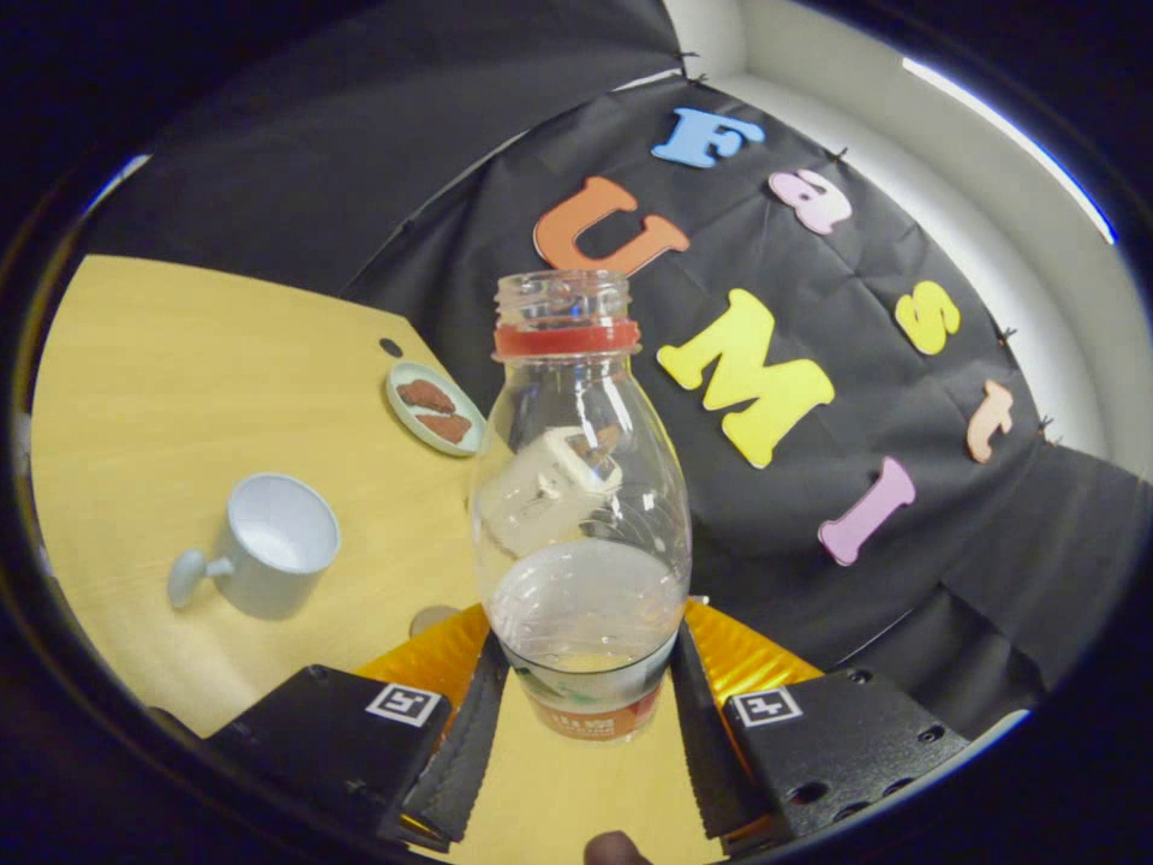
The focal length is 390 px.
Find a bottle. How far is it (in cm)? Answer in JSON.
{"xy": [580, 508], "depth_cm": 8.5}
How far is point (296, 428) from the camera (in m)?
0.392
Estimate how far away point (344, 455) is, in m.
0.431
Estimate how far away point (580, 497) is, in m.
0.085
